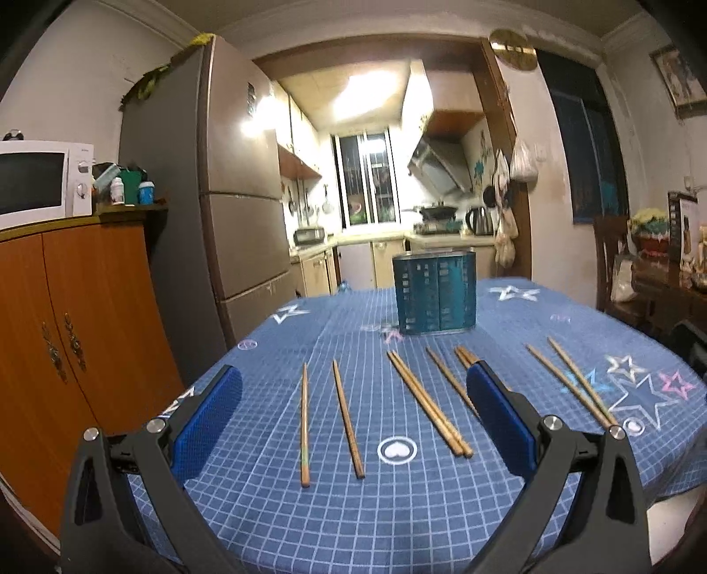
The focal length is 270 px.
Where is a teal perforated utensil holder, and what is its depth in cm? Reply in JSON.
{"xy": [435, 294], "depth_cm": 44.6}
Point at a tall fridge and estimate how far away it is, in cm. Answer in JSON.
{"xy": [230, 212], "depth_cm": 82.6}
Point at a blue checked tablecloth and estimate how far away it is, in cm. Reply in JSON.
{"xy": [265, 508], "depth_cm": 15.8}
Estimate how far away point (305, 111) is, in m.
2.481
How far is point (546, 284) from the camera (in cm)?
130.9
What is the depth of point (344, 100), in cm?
235.2
